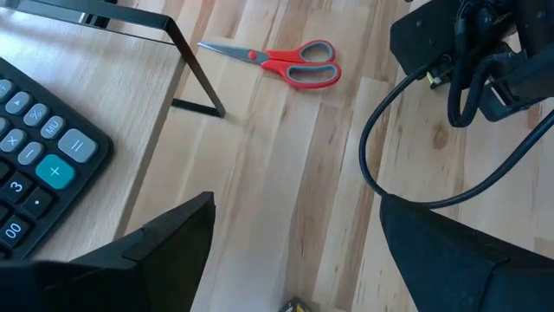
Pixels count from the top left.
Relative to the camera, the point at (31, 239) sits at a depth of 0.179 metres.
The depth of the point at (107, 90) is 0.211 metres.
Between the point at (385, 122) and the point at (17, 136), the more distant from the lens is the point at (385, 122).
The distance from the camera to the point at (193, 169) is 0.350 metres.
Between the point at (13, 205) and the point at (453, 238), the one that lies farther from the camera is the point at (13, 205).
